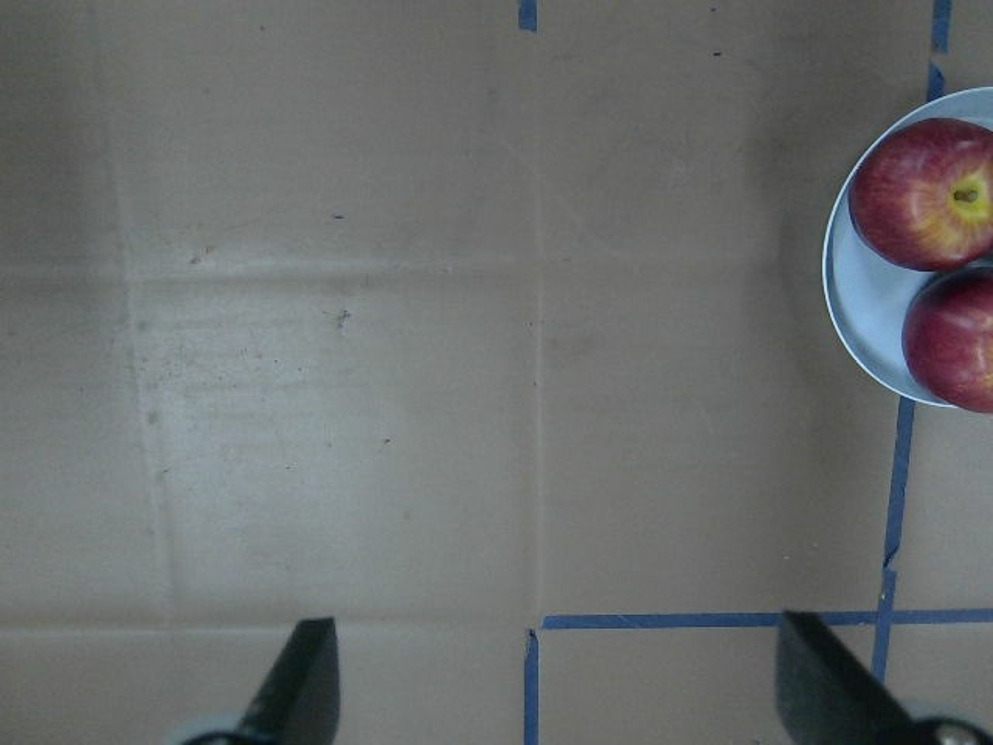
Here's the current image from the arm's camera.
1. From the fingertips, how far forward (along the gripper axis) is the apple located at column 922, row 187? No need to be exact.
~22 centimetres
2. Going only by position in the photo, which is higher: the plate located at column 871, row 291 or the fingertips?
The plate located at column 871, row 291
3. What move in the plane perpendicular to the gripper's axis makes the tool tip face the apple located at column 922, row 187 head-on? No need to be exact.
Right by 20 centimetres and up by 13 centimetres
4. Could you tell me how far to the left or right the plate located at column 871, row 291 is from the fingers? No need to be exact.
Right by 21 centimetres
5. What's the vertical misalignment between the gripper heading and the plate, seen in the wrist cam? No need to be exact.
Up by 8 centimetres
